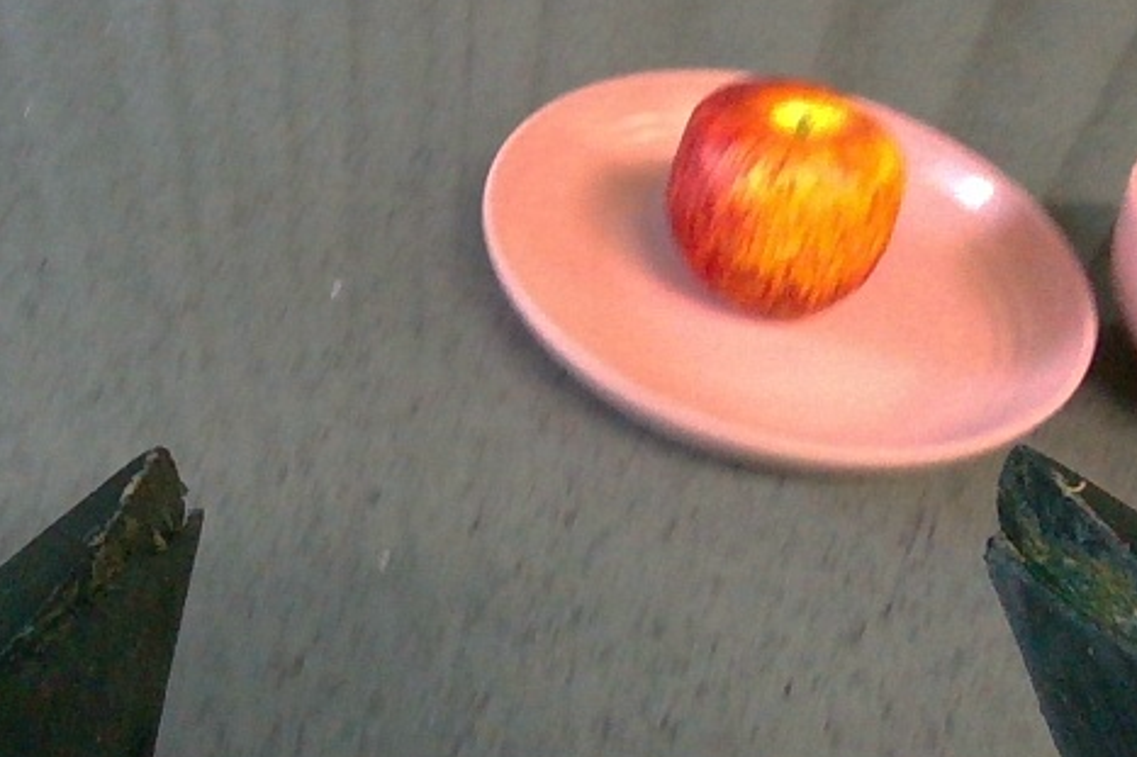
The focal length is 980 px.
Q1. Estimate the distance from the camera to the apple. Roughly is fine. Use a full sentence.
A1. The apple sits 28 centimetres from the camera.

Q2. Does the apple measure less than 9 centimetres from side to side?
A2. Yes

